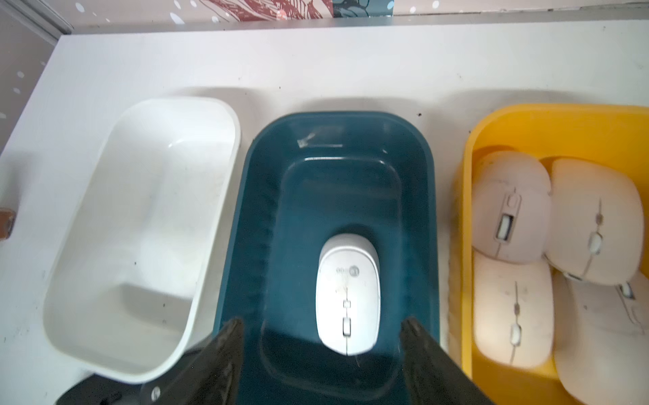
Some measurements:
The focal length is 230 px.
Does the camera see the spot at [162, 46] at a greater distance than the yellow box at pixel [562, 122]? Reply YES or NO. YES
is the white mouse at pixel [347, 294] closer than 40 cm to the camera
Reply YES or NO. YES
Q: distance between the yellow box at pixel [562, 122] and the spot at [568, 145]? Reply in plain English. Straight-line distance, the yellow box at pixel [562, 122] to the spot at [568, 145]: 29 mm.
